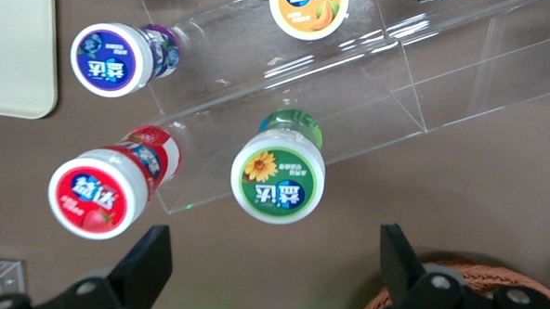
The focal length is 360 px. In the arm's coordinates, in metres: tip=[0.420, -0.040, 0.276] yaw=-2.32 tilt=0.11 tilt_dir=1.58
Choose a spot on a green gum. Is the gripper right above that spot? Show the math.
Green gum: pixel (279, 173)
Where the gripper would land: (292, 178)
Error right in the image ≈ -0.008 m
Error up in the image ≈ 0.003 m
Image right, in the arm's axes = (cos(yaw), sin(yaw)) = (cos(-2.32), sin(-2.32)) = (-0.681, -0.732)
Image up, in the arm's axes = (-sin(yaw), cos(yaw)) = (0.732, -0.681)
Move = error right · image right + error up · image up = -0.008 · (-0.681, -0.732) + 0.003 · (0.732, -0.681) = (0.008, 0.004) m
New position = tip + move = (0.420, -0.040) + (0.008, 0.004) = (0.428, -0.036) m
Distance to move = √(0.008² + 0.004²) = 0.009 m
Lined up (within 0.02 m)? 0.009 < 0.02, so yes
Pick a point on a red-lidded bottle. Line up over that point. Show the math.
Red-lidded bottle: pixel (100, 191)
Where the gripper would land: (292, 178)
Error right in the image ≈ -0.118 m
Error up in the image ≈ -0.010 m
Image right, in the arm's axes = (cos(yaw), sin(yaw)) = (cos(-2.32), sin(-2.32)) = (-0.681, -0.732)
Image up, in the arm's axes = (-sin(yaw), cos(yaw)) = (0.732, -0.681)
Move = error right · image right + error up · image up = -0.118 · (-0.681, -0.732) + (-0.010) · (0.732, -0.681) = (0.073, 0.093) m
New position = tip + move = (0.420, -0.040) + (0.073, 0.093) = (0.493, 0.053) m
Distance to move = √(0.073² + 0.093²) = 0.118 m
Lined up to begin with (within 0.02 m)? 0.118 ≥ 0.02, so no
